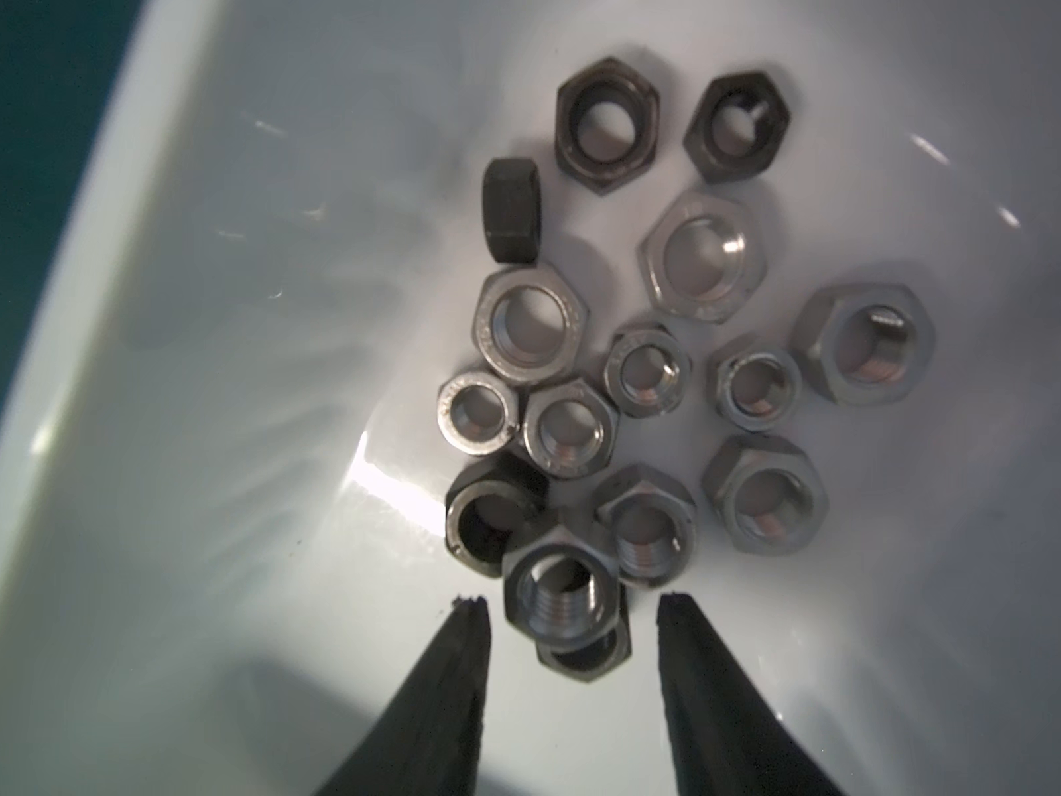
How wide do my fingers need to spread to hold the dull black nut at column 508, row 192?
0.011 m
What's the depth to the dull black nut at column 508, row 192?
0.087 m
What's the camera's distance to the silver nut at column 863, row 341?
0.103 m
